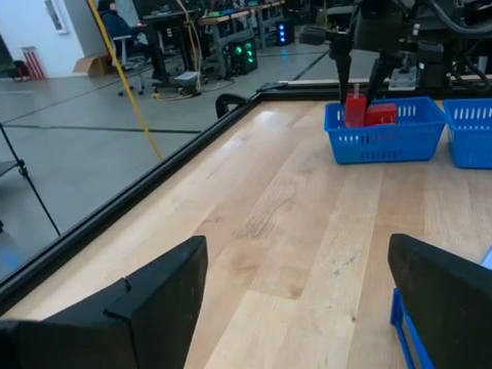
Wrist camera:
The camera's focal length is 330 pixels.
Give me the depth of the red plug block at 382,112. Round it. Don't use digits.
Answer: eighteen inches
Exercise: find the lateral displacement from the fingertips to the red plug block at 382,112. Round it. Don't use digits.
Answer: right by six inches
